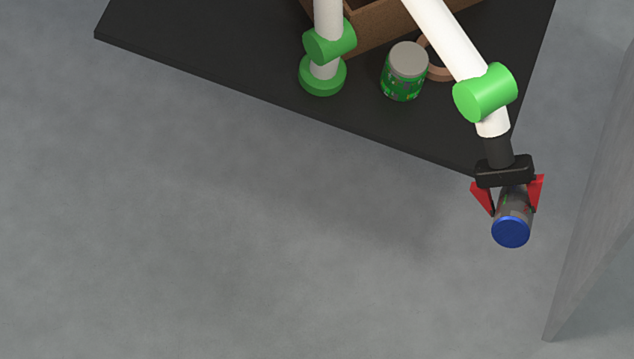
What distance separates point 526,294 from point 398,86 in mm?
823

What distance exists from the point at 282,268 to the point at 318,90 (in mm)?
663

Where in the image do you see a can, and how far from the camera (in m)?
[513, 217], 2.284 m

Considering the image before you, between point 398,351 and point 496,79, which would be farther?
point 398,351

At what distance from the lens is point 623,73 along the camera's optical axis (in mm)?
3512

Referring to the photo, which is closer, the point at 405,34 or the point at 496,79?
the point at 496,79

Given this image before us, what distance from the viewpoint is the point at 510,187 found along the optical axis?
93.12 inches

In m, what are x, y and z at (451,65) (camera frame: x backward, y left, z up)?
(-2.228, -0.222, 0.187)

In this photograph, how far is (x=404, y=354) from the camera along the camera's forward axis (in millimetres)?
3181

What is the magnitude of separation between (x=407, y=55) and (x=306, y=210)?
0.74m

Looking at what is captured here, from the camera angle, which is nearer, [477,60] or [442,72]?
[477,60]

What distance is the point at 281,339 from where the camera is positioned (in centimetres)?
316.4

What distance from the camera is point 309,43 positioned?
2628 mm

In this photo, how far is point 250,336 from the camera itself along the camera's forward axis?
10.364 ft

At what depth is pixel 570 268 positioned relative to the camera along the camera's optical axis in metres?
3.19

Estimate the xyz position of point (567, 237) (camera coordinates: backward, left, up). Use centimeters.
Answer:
(-337.1, -62.2, -14.4)

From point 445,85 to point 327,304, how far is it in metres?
0.69

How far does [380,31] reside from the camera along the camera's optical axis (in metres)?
2.76
